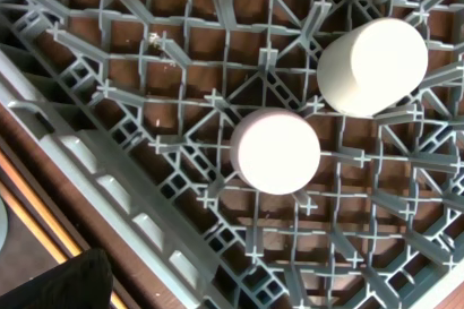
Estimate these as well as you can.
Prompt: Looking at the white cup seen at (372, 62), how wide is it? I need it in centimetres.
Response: 6.0 centimetres

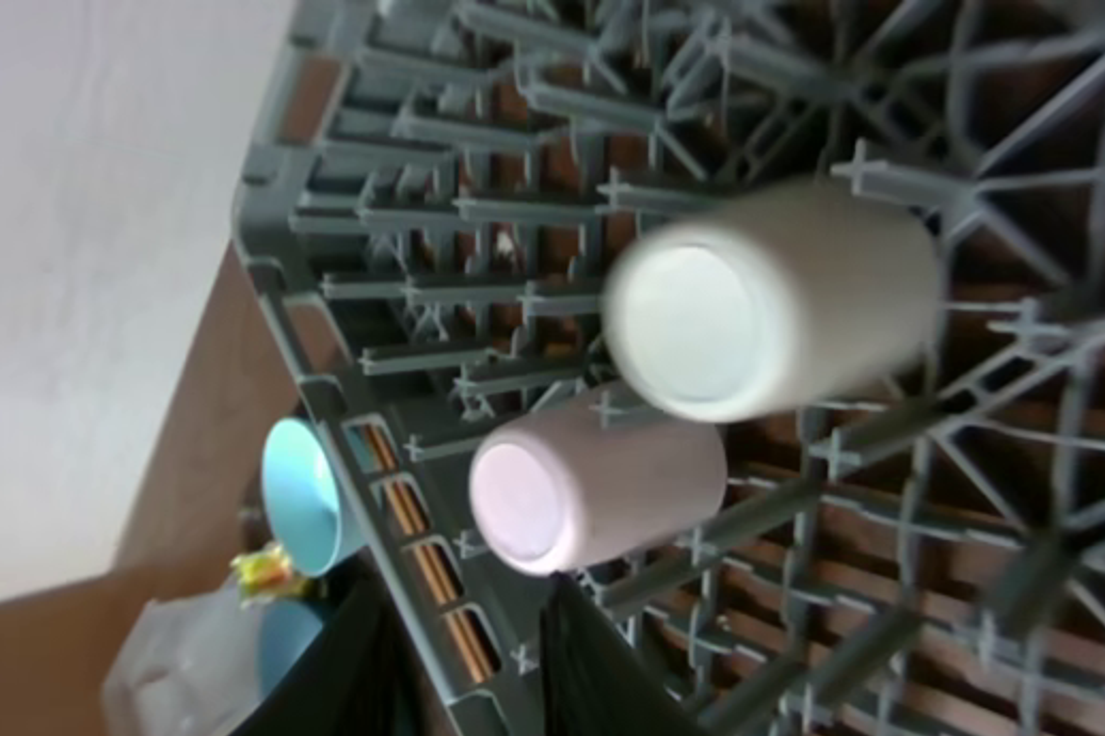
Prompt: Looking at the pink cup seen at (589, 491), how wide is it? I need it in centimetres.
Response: 5.9 centimetres

